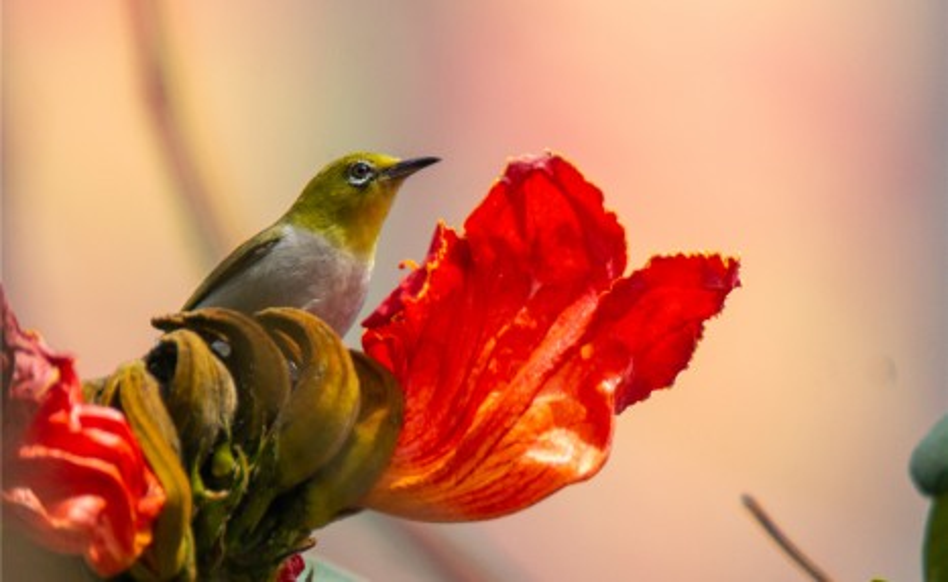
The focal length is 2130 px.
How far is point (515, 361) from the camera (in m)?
0.553
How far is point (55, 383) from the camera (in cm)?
48.6
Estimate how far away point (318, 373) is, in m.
0.519
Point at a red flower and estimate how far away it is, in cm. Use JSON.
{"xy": [529, 346], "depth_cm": 55.4}
